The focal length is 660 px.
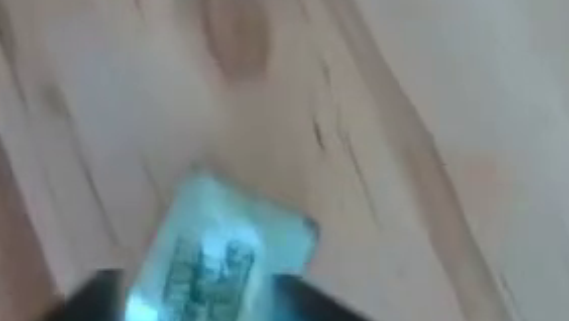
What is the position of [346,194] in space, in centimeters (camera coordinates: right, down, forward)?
(1.4, 0.9, 17.0)

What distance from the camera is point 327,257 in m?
0.167

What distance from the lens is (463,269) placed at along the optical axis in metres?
0.171

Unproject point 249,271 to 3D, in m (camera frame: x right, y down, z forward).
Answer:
(-0.008, 0.023, 0.136)

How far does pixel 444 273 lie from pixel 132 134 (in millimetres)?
85

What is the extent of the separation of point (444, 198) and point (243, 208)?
0.184 feet

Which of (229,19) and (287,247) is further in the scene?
(229,19)

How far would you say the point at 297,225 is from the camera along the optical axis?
0.148 m

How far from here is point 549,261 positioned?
0.574 feet

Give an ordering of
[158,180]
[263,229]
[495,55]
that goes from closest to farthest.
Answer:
[263,229] → [158,180] → [495,55]

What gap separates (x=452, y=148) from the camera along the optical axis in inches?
6.97

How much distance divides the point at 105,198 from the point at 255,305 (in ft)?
0.171

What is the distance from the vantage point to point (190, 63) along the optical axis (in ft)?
0.560

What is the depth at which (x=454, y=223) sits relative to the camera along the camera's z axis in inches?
6.82

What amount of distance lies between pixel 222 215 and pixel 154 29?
0.189 ft

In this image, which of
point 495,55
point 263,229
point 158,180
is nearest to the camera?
point 263,229

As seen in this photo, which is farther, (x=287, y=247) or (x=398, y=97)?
(x=398, y=97)

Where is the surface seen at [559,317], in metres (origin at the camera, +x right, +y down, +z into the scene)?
(0.065, 0.039, 0.173)

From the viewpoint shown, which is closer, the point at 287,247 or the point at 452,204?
the point at 287,247

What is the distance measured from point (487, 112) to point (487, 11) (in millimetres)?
27

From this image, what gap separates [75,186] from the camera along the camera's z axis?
0.160 metres

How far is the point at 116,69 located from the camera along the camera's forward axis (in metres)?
0.167

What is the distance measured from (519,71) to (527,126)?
1.4 centimetres
